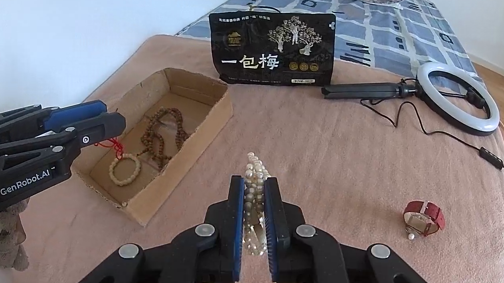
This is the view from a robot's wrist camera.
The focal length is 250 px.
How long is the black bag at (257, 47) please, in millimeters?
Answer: It measures roughly 233 millimeters.
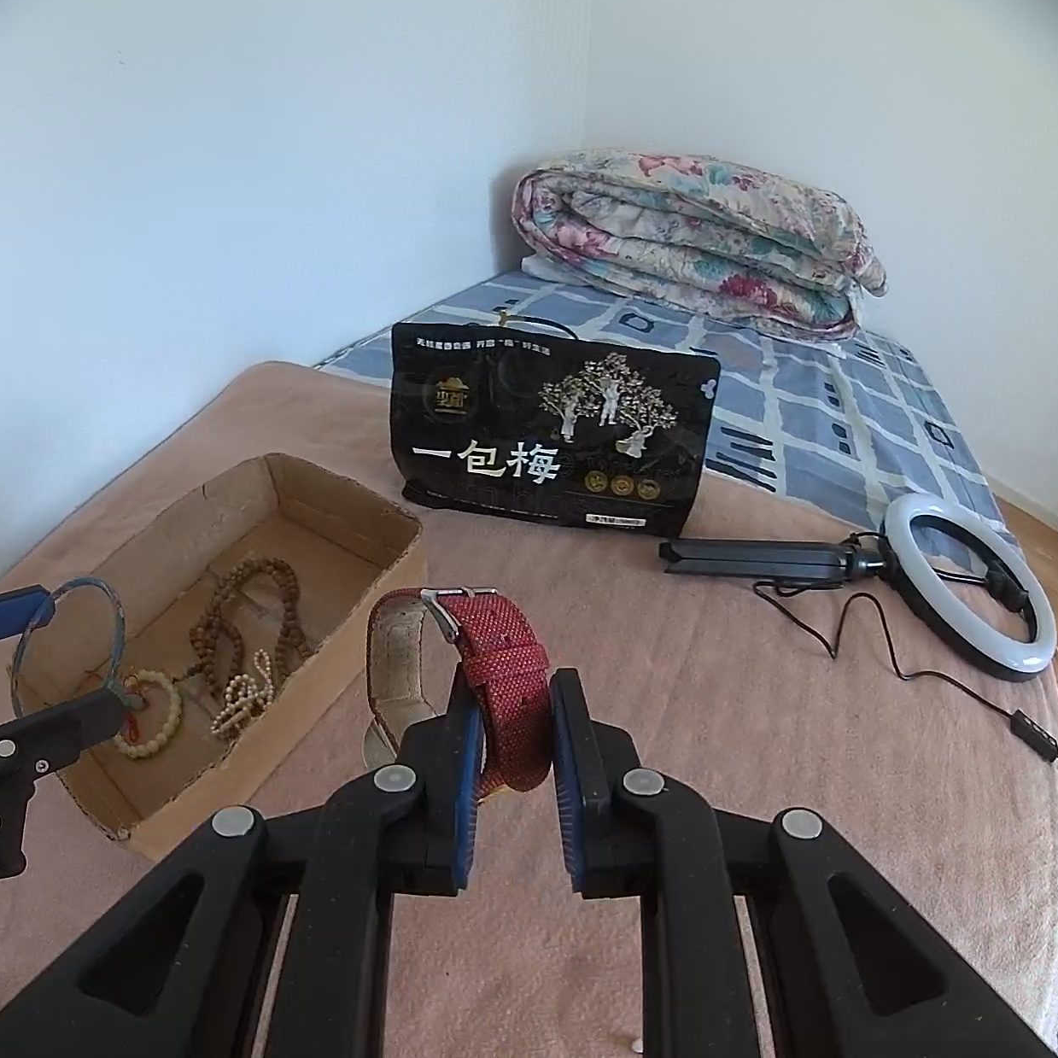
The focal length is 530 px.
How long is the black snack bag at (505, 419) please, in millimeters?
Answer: It measures roughly 234 millimeters.
